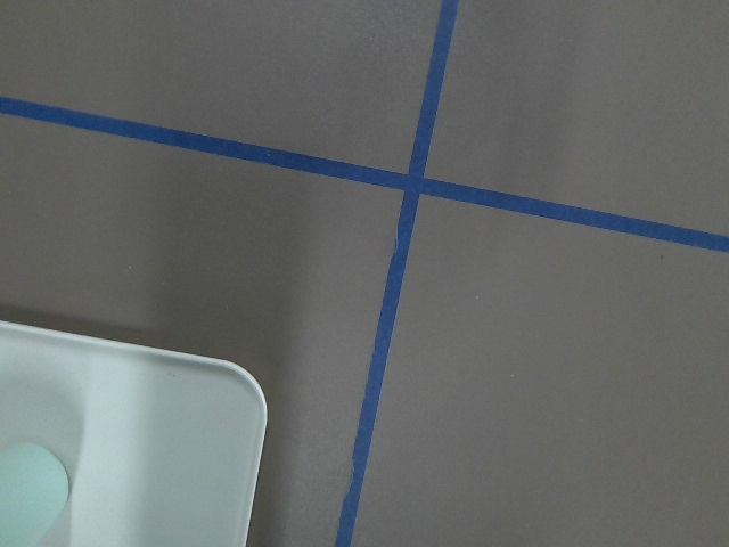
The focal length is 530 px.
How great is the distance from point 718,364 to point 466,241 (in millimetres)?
185

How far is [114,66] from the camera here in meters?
0.323

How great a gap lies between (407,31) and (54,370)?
1.009 ft

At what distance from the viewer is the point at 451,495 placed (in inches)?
13.60

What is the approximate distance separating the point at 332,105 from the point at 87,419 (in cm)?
25.3

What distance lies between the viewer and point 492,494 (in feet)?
1.135

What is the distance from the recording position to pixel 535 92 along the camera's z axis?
32.8 centimetres

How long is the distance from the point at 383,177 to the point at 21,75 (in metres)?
0.232

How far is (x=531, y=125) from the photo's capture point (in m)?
0.330

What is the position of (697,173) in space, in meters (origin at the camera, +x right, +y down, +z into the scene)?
(0.212, -0.062, 0.333)

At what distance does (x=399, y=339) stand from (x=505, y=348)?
2.71 inches

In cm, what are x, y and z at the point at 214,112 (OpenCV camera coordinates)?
(-9.3, -9.9, 32.6)

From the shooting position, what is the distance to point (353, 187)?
0.331 m

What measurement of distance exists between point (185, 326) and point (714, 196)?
348 millimetres

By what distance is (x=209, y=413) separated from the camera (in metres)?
0.335

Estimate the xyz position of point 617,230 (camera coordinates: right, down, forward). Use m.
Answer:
(0.161, -0.026, 0.335)

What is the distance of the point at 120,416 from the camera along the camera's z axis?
33.5 cm

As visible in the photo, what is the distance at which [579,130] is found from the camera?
1.084 feet
